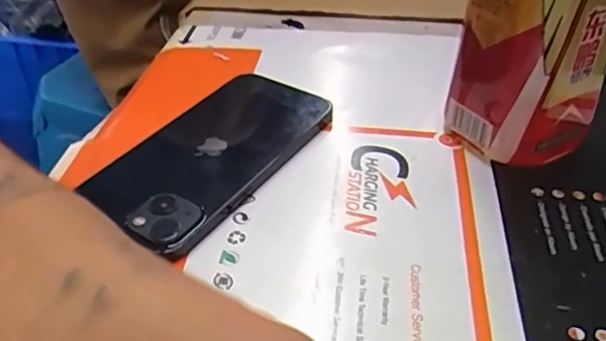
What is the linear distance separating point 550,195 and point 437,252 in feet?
0.255

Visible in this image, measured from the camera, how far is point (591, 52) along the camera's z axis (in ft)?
0.896

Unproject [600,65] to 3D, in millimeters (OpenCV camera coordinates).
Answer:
(147, -52, 285)

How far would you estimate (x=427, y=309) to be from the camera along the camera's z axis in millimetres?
236

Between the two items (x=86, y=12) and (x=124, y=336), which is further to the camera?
(x=86, y=12)

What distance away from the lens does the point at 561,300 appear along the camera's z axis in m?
0.239

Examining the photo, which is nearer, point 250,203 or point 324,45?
point 250,203

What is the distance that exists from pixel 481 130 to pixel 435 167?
0.031m

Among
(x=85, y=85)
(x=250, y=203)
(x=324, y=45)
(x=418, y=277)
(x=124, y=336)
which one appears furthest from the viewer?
(x=85, y=85)

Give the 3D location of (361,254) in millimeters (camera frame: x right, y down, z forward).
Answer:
(26, 38, 260)

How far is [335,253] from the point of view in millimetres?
260

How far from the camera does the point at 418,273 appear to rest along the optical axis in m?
0.250

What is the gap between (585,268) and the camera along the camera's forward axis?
253 mm

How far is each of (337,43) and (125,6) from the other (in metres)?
0.359

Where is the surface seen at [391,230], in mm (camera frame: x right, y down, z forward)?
(42, 28, 271)

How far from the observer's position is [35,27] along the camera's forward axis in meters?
1.307

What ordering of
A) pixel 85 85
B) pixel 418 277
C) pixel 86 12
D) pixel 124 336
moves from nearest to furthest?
pixel 124 336 < pixel 418 277 < pixel 86 12 < pixel 85 85

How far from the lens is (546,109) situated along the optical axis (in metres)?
0.281

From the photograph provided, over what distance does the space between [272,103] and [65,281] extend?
218 mm

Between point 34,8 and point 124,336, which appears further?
point 34,8

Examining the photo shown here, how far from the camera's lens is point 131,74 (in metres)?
0.715

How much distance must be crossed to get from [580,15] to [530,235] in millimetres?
104

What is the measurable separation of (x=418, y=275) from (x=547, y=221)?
0.239ft
